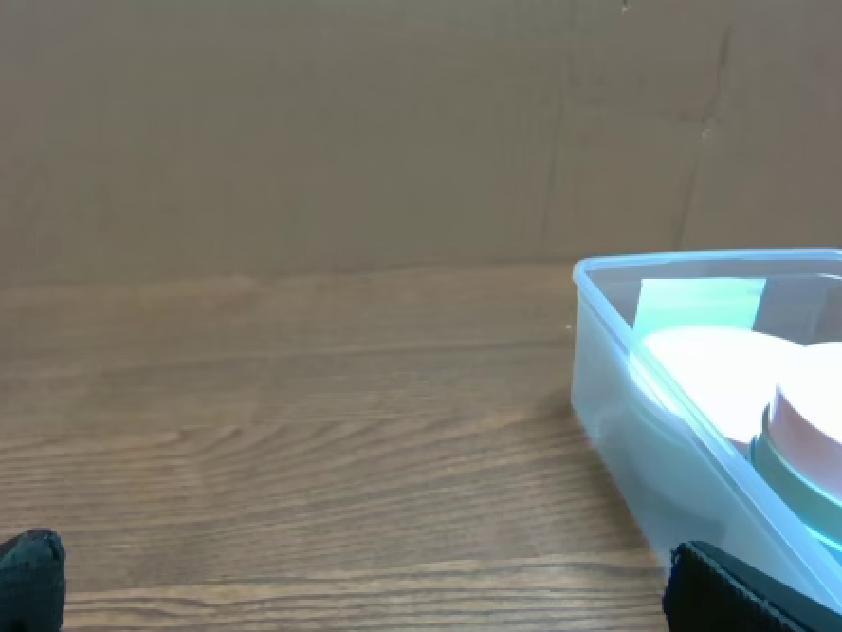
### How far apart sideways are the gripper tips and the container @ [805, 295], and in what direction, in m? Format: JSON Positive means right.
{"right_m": 0.275}

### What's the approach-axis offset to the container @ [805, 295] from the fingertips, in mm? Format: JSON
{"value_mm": 290}

